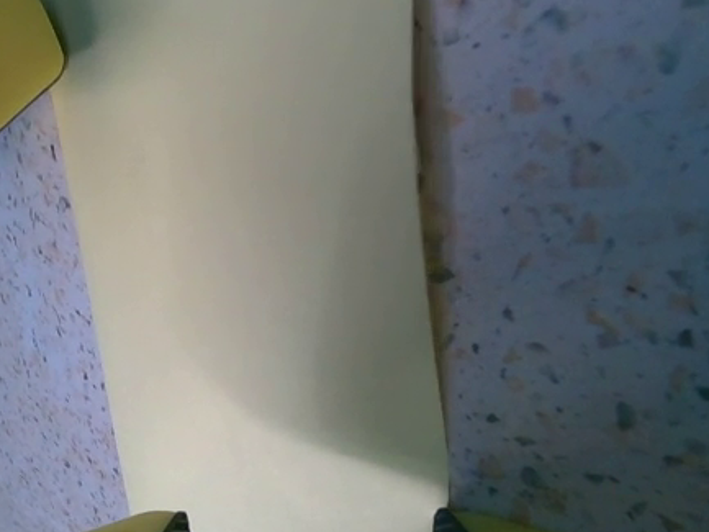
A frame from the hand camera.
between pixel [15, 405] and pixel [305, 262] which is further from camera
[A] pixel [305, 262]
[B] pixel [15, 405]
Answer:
B
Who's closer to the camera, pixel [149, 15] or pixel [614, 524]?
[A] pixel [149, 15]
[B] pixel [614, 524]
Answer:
B
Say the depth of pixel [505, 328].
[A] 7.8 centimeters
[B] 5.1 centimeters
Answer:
A
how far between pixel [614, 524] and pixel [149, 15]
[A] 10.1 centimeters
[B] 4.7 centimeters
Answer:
A
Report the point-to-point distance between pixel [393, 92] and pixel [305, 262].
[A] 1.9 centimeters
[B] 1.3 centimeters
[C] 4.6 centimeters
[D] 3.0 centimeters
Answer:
D
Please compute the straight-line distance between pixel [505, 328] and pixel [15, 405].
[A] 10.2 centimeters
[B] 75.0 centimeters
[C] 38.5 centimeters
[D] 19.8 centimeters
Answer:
D
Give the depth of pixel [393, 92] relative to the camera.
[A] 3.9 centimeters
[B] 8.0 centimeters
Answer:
B
